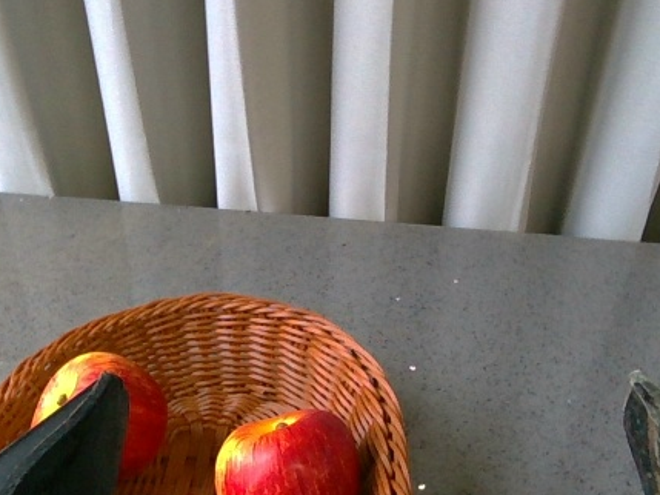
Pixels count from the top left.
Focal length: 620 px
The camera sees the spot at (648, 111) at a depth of 60.0 cm.
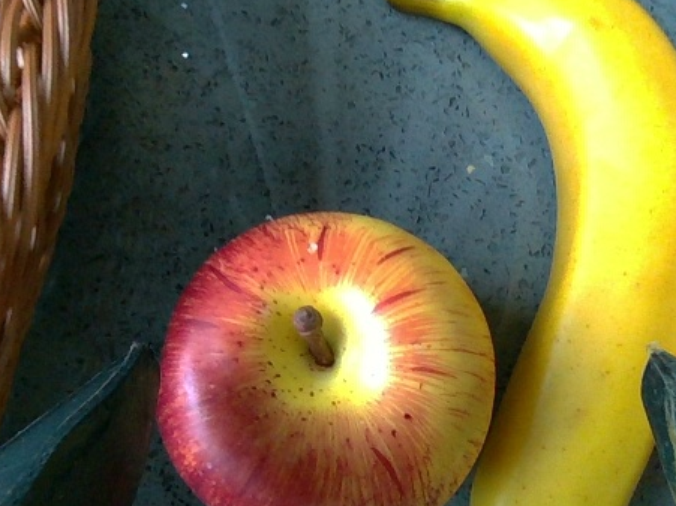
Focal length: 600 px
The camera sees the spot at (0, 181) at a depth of 11.4 cm.
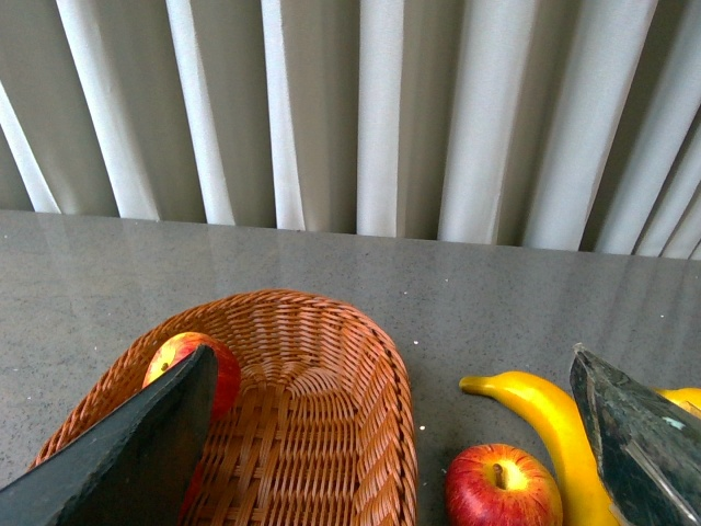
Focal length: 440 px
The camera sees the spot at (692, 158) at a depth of 56.1 cm.
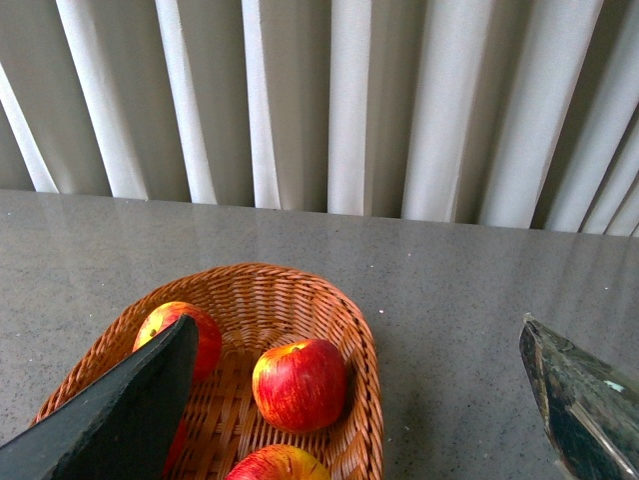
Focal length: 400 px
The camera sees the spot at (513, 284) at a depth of 52.9 cm.
